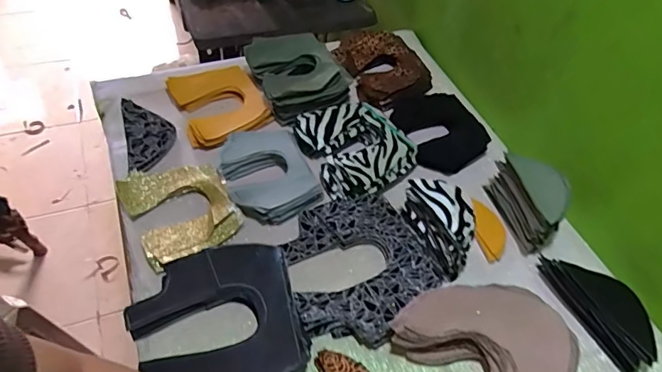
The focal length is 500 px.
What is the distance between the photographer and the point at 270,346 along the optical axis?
0.548m

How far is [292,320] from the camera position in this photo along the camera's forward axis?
0.569 metres

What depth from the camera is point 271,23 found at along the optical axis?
1.053 meters

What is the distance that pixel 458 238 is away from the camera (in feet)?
1.968

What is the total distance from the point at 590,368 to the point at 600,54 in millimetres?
381

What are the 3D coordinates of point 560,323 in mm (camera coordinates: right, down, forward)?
(266, 160, 576)

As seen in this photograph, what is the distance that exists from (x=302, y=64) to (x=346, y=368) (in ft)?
1.673

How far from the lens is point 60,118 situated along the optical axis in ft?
6.183

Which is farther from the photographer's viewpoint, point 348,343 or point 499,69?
point 499,69

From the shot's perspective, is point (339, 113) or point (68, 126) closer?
point (339, 113)

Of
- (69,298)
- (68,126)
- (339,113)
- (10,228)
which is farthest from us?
(68,126)

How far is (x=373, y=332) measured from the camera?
57.0cm

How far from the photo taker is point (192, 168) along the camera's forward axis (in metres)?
0.730

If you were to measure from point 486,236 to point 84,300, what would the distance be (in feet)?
3.743

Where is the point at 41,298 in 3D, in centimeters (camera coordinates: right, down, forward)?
(-79.5, 30.9, 136.2)

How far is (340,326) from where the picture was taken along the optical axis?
1.928ft

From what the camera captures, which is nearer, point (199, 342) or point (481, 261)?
point (199, 342)

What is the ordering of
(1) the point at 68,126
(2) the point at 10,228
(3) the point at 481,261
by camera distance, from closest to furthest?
(3) the point at 481,261, (2) the point at 10,228, (1) the point at 68,126

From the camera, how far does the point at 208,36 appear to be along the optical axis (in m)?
0.964

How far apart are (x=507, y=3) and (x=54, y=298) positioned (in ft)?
4.313

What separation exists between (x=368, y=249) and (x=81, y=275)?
105.6cm

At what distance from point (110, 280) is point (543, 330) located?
1197 mm

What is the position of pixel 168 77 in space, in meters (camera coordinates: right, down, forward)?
(-0.271, -0.181, 0.828)
